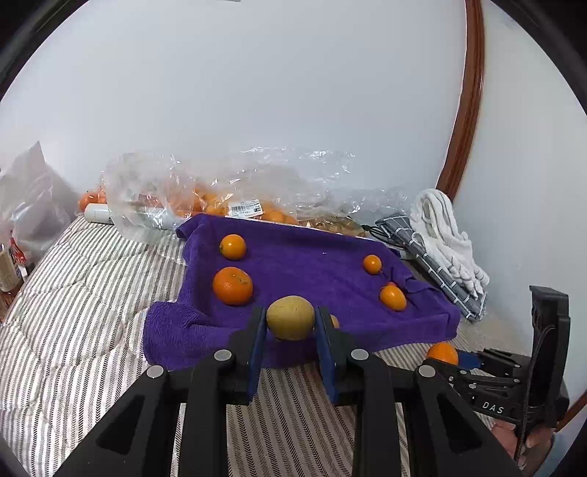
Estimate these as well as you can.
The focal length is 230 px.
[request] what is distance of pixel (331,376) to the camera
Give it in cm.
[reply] It's about 7.2 cm away.
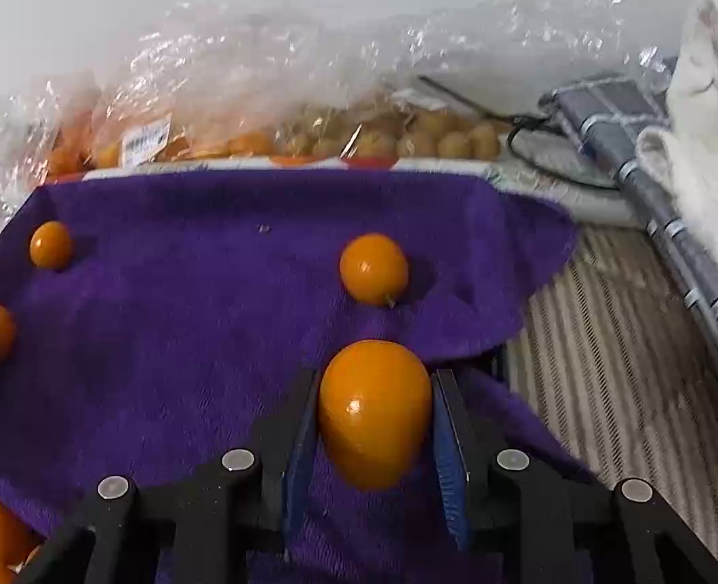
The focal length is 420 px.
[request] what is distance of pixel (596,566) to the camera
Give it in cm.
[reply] It's about 6.0 cm away.
